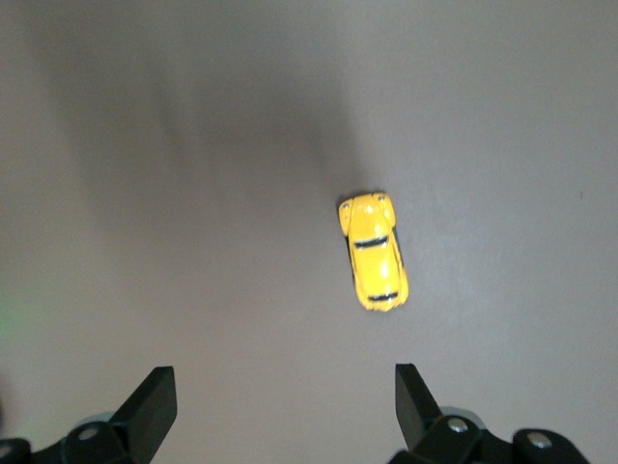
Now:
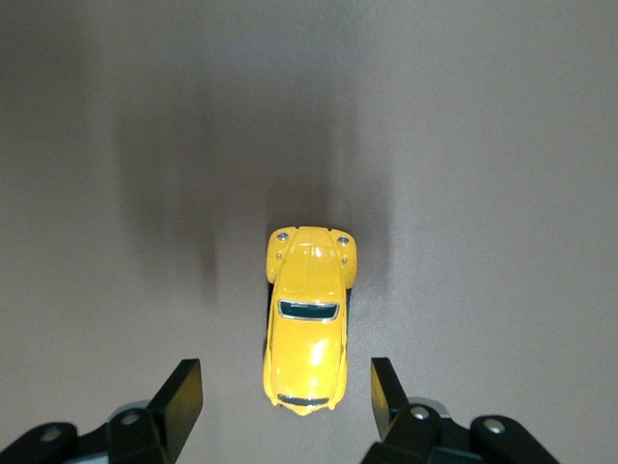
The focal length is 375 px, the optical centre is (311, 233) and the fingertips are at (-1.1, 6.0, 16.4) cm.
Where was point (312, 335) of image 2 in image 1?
[377, 256]
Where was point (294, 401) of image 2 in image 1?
[379, 299]
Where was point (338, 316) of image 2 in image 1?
[390, 241]
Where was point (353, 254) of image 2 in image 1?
[390, 205]
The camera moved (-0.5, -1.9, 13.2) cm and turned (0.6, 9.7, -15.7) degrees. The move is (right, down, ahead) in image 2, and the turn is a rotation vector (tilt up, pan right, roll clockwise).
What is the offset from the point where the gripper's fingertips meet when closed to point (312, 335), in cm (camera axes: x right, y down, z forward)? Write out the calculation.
Match in image 1: (377, 256)
Lens distortion: small
Corrected for the turn = (377, 256) rotated by (-0.6, -9.7, 15.7) degrees = (305, 268)
Parallax in y = 268 - 335 = -67 px
Pixels from centre = 268 - 233 = 35 px
Depth = (focal length · move down - pixels from centre · move ahead) / parallax = (375 · (-1.9) - 35 · 13.2) / (-67) = (-712.5 - 462) / (-67) = -1174.5 / (-67) = 17.5 cm
Right of the camera = (x - centre x) · depth / focal length = (312 - 311) · 17.5 / 375 = 0.0 cm
Down from the camera = (y - centre y) · depth / focal length = (335 - 233) · 17.5 / 375 = 4.8 cm
From the fingertips = (right, down, depth) - fingertips = (0.0, 4.8, 17.5) - (-1.1, 6.0, 16.4) = (1.1, -1.2, 1.1) cm
Is that point where the fingertips would close? maybe
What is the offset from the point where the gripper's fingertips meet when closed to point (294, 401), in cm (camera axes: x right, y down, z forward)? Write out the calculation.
Match in image 1: (379, 299)
Lens distortion: small
Corrected for the turn = (379, 299) rotated by (-0.6, -9.7, 15.7) degrees = (295, 309)
Parallax in y = 309 - 401 = -92 px
Pixels from centre = 309 - 233 = 76 px
Depth = (focal length · move down - pixels from centre · move ahead) / parallax = (375 · (-1.9) - 76 · 13.2) / (-92) = (-712.5 - 1003.2) / (-92) = -1715.7 / (-92) = 18.6 cm
Right of the camera = (x - centre x) · depth / focal length = (294 - 311) · 18.6 / 375 = -0.8 cm
Down from the camera = (y - centre y) · depth / focal length = (401 - 233) · 18.6 / 375 = 8.3 cm
From the fingertips = (right, down, depth) - fingertips = (-0.8, 8.3, 18.6) - (-1.1, 6.0, 16.4) = (0.3, 2.3, 2.2) cm
Is that point where the fingertips would close? no
